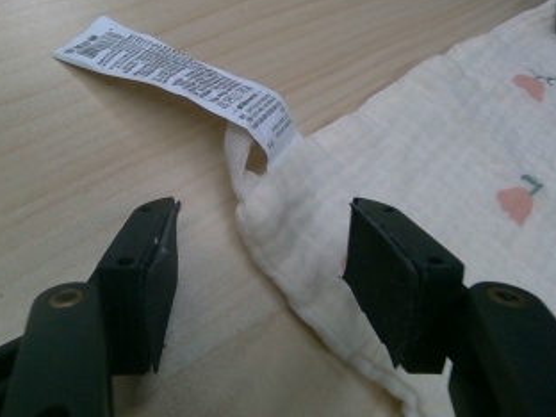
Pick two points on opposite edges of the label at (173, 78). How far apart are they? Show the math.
Physical size ≈ 8.9 cm
Edges: (81, 35), (296, 137)
Size in the image = √((296 - 81)² + (137 - 35)²) = 238 px
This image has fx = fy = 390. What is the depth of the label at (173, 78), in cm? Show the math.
Depth = focal length · physical size / size in the image = 390 · 8.9 / 238 = 14.6 cm
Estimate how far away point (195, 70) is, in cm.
14.1
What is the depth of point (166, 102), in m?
0.137
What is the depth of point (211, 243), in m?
0.116
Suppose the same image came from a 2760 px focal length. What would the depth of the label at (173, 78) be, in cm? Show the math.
Depth = focal length · physical size / size in the image = 2760 · 8.9 / 238 = 103.2 cm
